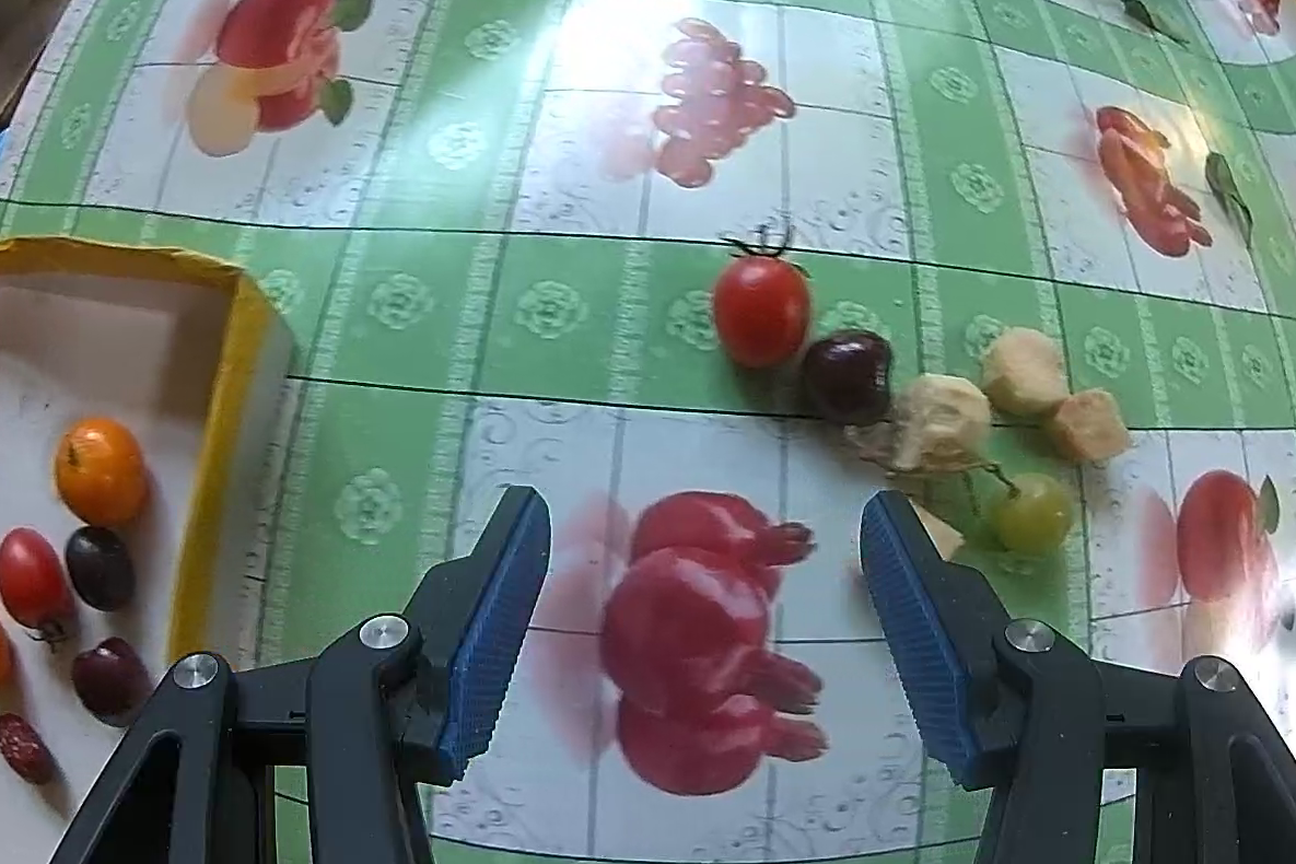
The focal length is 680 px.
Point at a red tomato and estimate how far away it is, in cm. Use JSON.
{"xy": [762, 294], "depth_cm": 19.3}
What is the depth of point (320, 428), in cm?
19.0
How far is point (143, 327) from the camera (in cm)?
18.6
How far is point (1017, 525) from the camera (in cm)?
17.9
